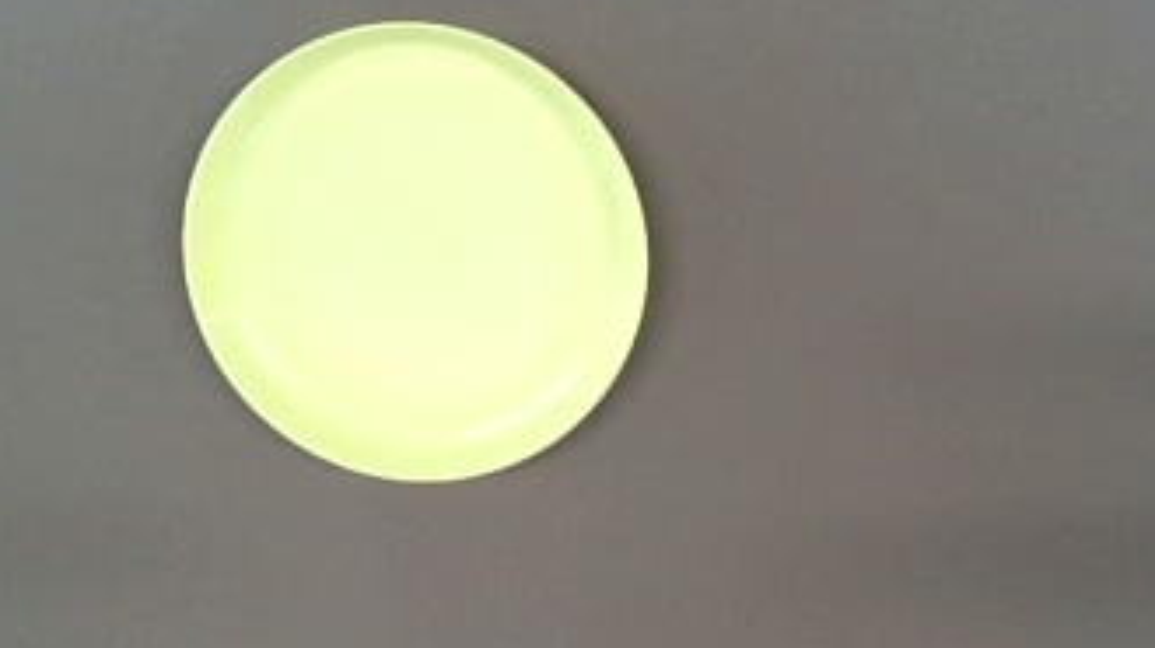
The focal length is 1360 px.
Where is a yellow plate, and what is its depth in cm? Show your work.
Position in the image: (411, 218)
Opposite edges: (183, 252), (645, 252)
Span in the image = 645 - 183 = 462 px
Physical span ≈ 18.4 cm
Depth = focal length * physical span / span in the image = 1360 * 18.4 / 462 = 54.2 cm
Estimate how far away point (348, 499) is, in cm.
58.6
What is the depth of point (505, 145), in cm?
53.7
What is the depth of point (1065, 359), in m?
0.57
